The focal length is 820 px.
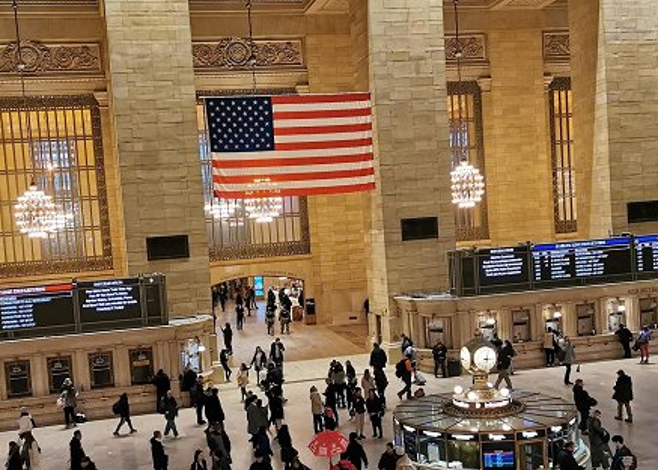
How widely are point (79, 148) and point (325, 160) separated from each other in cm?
960

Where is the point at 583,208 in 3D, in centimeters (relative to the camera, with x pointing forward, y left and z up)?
(2409, -723, 73)

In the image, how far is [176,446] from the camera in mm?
14562

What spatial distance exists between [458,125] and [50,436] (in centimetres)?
1821

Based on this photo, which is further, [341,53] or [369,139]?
[341,53]

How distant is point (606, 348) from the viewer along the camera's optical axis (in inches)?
825

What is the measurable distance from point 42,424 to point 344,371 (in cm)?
642

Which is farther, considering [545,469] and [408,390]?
[408,390]

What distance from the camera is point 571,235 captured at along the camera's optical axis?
30.0 metres

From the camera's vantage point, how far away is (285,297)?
28890 millimetres

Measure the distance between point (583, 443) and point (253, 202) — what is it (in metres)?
16.3

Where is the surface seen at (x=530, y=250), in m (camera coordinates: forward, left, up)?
(20.49, -4.91, -0.40)

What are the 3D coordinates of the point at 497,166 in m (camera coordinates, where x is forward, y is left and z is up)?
(28.83, -5.75, 2.33)

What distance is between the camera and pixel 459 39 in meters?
28.7

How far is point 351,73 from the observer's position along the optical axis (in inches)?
1081

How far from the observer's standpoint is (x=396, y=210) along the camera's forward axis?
21239 millimetres

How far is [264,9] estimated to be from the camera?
26495 millimetres

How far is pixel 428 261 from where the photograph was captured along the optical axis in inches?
847

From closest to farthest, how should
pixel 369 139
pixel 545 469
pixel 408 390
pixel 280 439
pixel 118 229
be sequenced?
1. pixel 545 469
2. pixel 280 439
3. pixel 408 390
4. pixel 369 139
5. pixel 118 229

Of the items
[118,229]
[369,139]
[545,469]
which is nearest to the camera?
[545,469]

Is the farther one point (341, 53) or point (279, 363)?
point (341, 53)

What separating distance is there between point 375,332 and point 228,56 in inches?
409

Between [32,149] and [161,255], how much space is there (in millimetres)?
8144
